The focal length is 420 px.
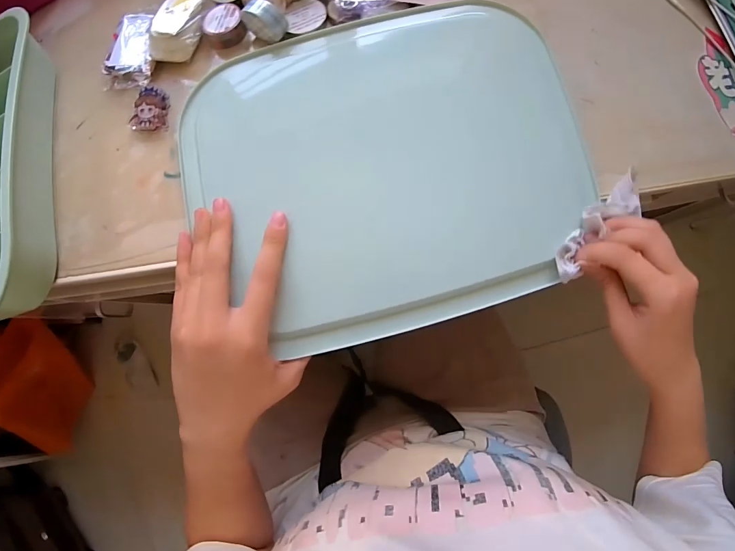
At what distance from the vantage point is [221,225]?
27.5 centimetres

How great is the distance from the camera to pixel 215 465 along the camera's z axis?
27.8cm

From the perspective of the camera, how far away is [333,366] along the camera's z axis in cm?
55.7

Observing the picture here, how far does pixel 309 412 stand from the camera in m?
0.486

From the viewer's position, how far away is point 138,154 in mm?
300

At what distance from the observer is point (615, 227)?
27.3 centimetres

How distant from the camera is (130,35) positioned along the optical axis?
0.294 metres

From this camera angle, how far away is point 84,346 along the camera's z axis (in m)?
0.986

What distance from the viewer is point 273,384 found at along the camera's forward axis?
0.277m
